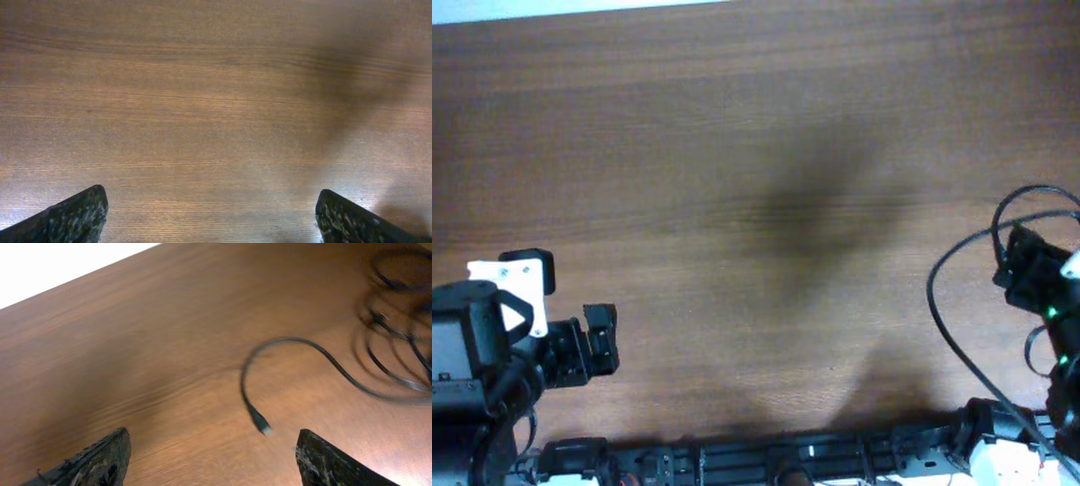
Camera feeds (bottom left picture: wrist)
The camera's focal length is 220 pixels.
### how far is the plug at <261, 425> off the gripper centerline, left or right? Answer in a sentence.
Compared with the fingertips, the plug at <261, 425> sits off to the side by 6.8 centimeters to the right.

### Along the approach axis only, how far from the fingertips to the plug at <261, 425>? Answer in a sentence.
The forward offset of the plug at <261, 425> from the gripper's fingertips along the tool axis is 18.3 centimeters.

